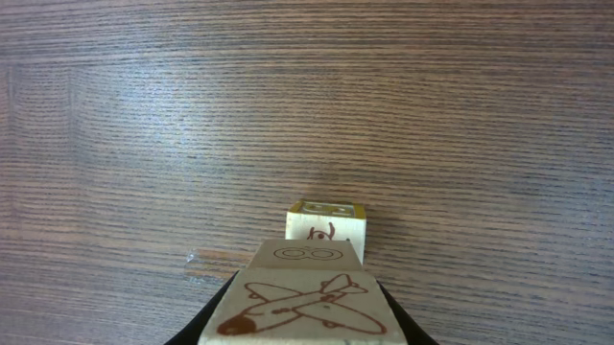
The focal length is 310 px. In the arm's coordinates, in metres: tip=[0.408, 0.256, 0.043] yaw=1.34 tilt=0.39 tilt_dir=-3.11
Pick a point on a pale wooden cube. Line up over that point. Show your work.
Pale wooden cube: at (318, 220)
Where the gripper would land: (316, 239)
Offset right in the image ≈ 0.003 m
Offset up in the image ≈ 0.015 m
Image right, in the arm's axes = (cos(yaw), sin(yaw)) = (cos(1.34), sin(1.34)) = (0.229, 0.973)
Image up, in the arm's axes = (-sin(yaw), cos(yaw)) = (-0.973, 0.229)
Move = offset right × image right + offset up × image up = 0.003 × (0.229, 0.973) + 0.015 × (-0.973, 0.229) = (-0.014, 0.006) m
Goal = tip + move = (0.408, 0.256) + (-0.014, 0.006) = (0.394, 0.262) m
Distance to move = √((-0.014)² + 0.006²) = 0.015 m
Lined up before moving (within 0.02 m)? 0.015 < 0.02, so yes
